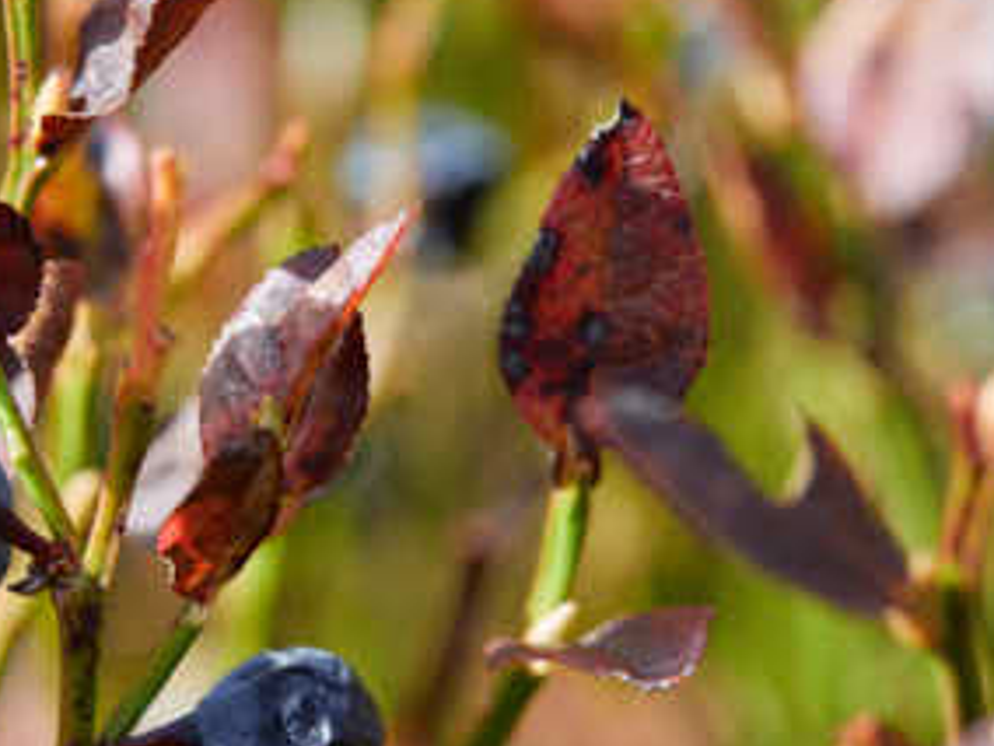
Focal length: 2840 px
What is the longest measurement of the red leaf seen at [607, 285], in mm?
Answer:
14 mm
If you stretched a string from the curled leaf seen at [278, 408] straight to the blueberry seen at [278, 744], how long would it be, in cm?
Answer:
1.5 cm
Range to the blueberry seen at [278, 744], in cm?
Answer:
11.2 cm
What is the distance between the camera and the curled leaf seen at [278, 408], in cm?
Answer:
10.4 cm
